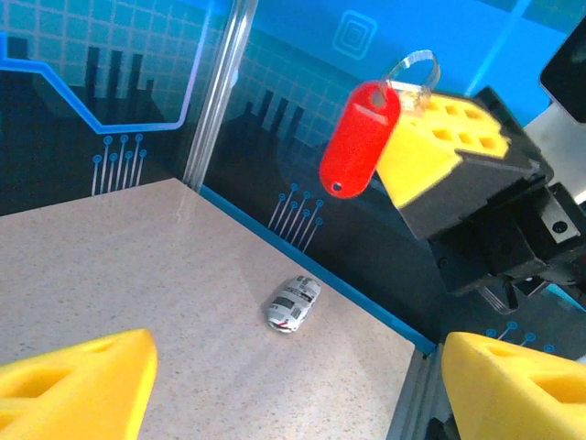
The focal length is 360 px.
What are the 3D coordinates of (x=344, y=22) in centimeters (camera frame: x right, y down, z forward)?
(10.2, -38.6, 69.5)

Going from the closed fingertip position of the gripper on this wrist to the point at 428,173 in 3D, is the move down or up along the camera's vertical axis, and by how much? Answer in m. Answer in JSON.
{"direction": "up", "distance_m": 0.053}

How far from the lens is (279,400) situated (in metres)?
0.511

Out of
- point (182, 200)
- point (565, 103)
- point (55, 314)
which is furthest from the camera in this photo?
point (182, 200)

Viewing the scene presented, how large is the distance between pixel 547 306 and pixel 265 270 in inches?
21.38

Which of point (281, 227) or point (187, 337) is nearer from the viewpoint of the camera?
point (187, 337)

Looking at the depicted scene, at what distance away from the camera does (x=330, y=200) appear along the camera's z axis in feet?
2.660

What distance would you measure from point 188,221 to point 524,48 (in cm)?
70.6

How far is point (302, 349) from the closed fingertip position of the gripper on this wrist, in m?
0.548

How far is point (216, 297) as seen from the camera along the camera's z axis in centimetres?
63.3

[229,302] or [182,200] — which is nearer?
[229,302]

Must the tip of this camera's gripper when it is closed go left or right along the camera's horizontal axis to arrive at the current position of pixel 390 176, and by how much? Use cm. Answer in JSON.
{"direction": "right", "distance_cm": 4.1}

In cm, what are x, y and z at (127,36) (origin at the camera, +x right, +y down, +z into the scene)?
(-28.8, -31.9, 61.4)

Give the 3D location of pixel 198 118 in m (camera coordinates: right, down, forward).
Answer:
(-0.233, -0.248, 0.876)

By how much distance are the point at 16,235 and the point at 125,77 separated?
330 millimetres

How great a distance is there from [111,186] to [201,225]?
21.0 cm

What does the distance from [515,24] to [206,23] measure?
57.3 centimetres

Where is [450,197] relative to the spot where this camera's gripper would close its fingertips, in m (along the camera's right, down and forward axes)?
(0.067, -0.044, 0.062)

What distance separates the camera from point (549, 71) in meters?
0.168

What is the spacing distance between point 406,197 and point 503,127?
6.3 cm

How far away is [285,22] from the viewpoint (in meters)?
0.752

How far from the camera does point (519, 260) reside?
6.40 inches

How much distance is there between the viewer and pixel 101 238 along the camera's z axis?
0.642 meters

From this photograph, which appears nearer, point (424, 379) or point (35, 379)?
point (35, 379)

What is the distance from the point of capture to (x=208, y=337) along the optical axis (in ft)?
1.816

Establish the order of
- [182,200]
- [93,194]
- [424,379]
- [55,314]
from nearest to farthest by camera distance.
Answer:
[55,314], [424,379], [93,194], [182,200]

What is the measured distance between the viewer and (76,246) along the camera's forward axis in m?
0.604
